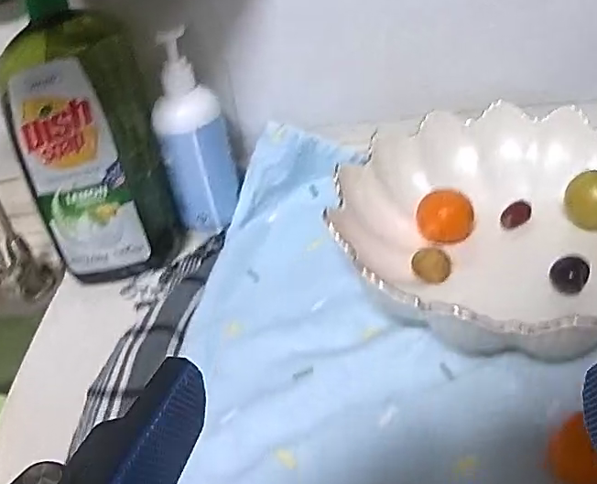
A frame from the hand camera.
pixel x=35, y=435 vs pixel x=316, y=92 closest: Pixel x=35, y=435
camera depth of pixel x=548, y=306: 35.0 cm
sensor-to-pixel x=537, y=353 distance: 29.8 cm
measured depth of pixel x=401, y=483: 27.6 cm
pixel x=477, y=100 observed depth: 48.7 cm
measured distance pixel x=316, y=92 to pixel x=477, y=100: 14.9 cm
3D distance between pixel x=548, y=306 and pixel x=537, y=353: 6.4 cm
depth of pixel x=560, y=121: 45.1 cm
